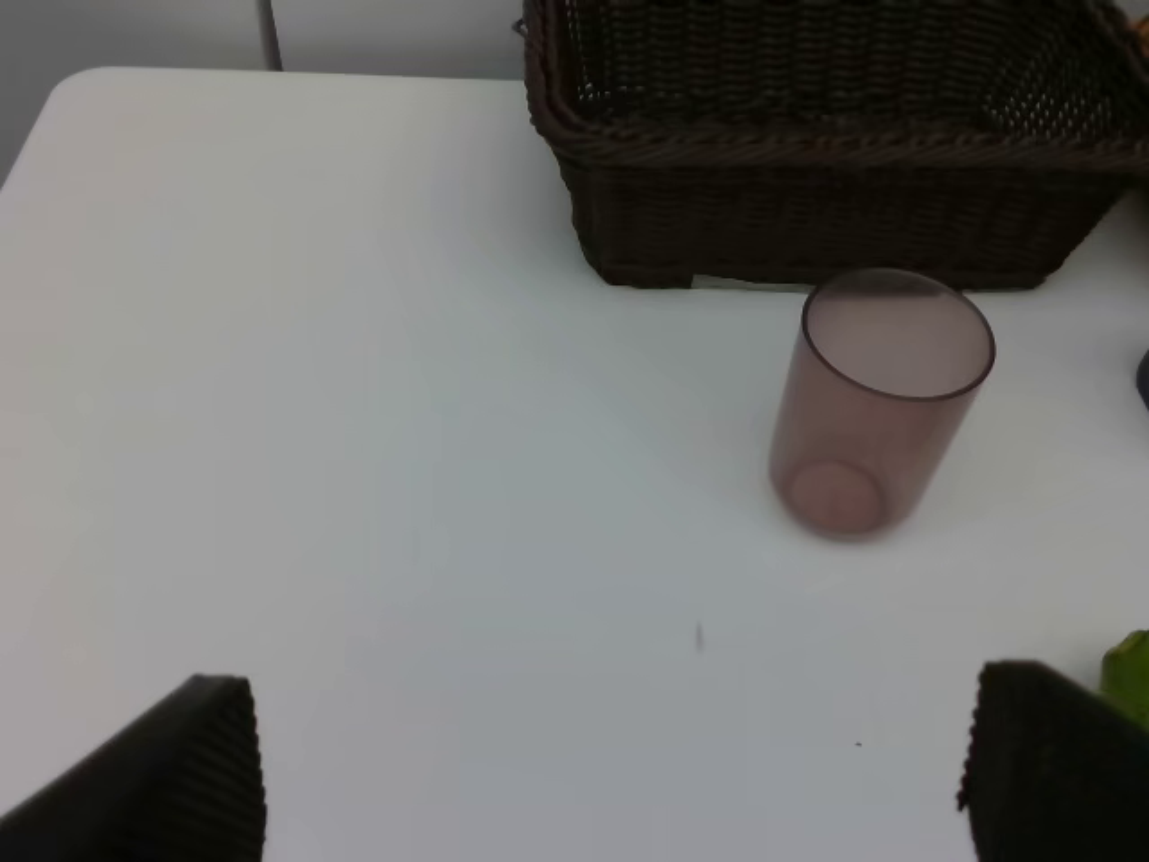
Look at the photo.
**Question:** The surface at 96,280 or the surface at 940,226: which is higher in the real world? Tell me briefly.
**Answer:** The surface at 940,226 is higher.

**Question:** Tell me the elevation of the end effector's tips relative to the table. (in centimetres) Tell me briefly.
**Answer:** The tips are 24.8 centimeters up.

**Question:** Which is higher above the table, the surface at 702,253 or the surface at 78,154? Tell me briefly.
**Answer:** The surface at 702,253 is higher.

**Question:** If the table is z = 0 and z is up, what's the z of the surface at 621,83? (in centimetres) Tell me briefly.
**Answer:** Its height is 1.8 centimeters.

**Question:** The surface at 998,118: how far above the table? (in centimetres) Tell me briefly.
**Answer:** It's 1.9 centimeters up.

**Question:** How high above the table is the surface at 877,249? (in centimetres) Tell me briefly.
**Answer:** It's 3.5 centimeters up.

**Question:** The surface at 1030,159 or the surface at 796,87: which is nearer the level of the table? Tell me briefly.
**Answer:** It's the surface at 796,87.

